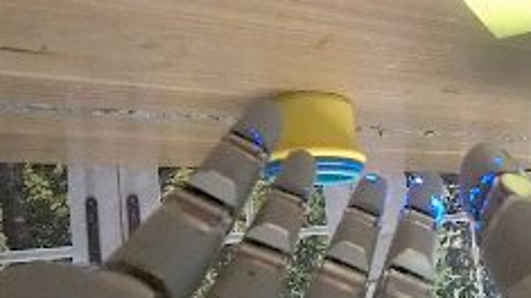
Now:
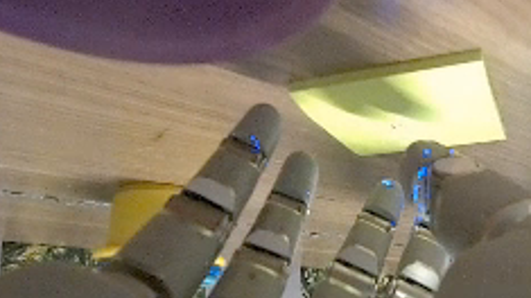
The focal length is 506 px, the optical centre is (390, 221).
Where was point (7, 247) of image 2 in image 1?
[163, 171]
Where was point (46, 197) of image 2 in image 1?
[209, 117]
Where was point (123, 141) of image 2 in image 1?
[290, 51]
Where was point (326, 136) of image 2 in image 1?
[474, 22]
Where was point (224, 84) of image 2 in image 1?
out of view
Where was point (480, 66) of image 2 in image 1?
out of view
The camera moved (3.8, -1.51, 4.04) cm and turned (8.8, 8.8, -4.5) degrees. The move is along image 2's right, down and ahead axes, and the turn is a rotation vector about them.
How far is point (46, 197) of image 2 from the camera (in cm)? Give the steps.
Match in image 1: (209, 117)
Lens distortion: small, but non-square pixels can throw off triangulation
Estimated depth: about 37.7 cm
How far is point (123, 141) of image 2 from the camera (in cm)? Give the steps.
Match in image 1: (290, 51)
Lens distortion: small, but non-square pixels can throw off triangulation
Estimated depth: about 26.4 cm
